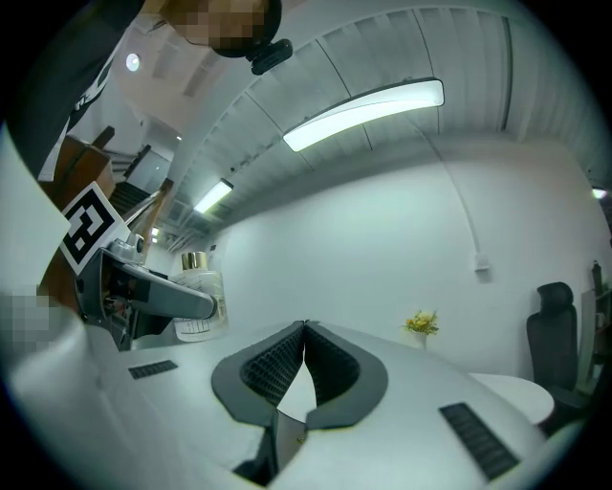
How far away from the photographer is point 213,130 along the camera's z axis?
114.6cm

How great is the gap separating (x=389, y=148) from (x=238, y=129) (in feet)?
5.129

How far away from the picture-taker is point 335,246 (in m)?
1.152

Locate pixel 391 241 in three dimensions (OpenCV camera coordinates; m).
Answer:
(0.585, -0.013, 0.915)

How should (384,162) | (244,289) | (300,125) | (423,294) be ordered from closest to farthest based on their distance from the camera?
(423,294) → (300,125) → (384,162) → (244,289)

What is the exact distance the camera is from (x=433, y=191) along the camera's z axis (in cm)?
84.0

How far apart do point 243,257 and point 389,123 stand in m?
2.213

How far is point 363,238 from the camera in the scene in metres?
1.041

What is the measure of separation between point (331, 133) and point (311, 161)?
67.2 centimetres

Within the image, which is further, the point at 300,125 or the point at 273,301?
the point at 273,301

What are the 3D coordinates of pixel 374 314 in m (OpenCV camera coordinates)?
(0.417, 0.439, 0.795)

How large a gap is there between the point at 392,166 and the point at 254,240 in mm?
1737

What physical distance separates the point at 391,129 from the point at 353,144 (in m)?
0.413

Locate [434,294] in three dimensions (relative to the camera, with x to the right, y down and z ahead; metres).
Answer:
(0.733, 0.291, 0.643)

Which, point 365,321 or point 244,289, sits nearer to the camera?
point 365,321

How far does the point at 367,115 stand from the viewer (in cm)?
73.7

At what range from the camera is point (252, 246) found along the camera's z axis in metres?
1.769

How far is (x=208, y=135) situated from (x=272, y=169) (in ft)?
2.801

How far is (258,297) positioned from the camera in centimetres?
138.8

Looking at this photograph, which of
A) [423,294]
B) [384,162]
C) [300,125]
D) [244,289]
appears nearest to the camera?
[423,294]

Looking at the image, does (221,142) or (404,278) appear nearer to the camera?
(404,278)

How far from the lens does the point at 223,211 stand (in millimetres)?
2556

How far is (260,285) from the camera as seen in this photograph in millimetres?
1440
